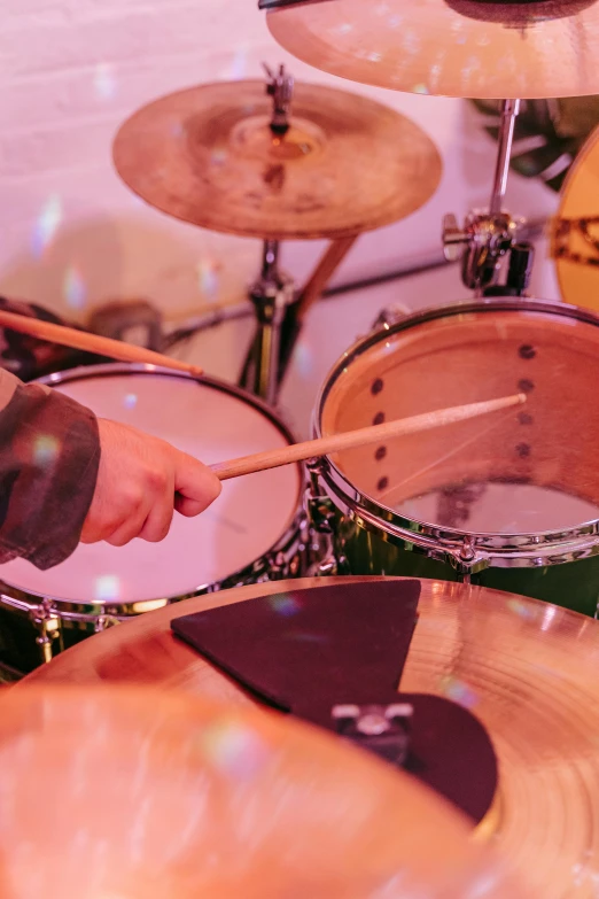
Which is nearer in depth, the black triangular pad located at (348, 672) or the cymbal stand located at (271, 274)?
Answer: The black triangular pad, I think.
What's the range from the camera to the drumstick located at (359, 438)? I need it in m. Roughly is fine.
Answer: The depth is 1.2 m.
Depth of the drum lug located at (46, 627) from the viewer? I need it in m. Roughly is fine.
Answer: Its depth is about 1.3 m.
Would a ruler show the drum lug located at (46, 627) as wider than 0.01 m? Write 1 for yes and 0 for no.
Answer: 1
